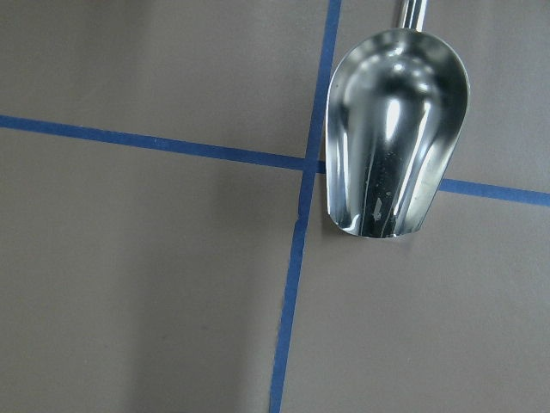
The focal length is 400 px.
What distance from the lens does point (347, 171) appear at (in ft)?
0.963

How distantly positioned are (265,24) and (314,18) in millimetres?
40

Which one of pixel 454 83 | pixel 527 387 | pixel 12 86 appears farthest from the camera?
pixel 12 86

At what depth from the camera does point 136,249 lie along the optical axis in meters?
0.316

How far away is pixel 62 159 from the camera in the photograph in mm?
321

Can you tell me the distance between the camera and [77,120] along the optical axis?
32.2 centimetres

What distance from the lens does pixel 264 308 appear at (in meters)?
0.311

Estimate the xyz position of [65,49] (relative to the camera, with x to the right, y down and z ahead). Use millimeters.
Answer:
(-173, -128, 325)

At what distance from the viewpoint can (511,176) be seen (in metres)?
0.309

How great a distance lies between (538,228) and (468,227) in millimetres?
54

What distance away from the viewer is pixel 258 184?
315 mm

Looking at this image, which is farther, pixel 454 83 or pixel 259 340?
pixel 259 340

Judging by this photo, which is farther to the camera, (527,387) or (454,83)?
(527,387)

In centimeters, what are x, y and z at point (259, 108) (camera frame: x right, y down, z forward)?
(-1.3, -7.7, 31.8)

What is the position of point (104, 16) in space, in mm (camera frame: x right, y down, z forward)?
(-141, -155, 326)

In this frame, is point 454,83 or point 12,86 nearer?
point 454,83

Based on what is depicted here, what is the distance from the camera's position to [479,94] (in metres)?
0.313

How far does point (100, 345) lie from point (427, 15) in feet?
1.208

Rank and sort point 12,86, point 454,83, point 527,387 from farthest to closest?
1. point 12,86
2. point 527,387
3. point 454,83

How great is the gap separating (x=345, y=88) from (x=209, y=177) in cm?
12.5

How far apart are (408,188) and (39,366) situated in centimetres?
31.7

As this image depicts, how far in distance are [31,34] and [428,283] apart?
0.379m

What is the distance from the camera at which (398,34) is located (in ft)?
0.893
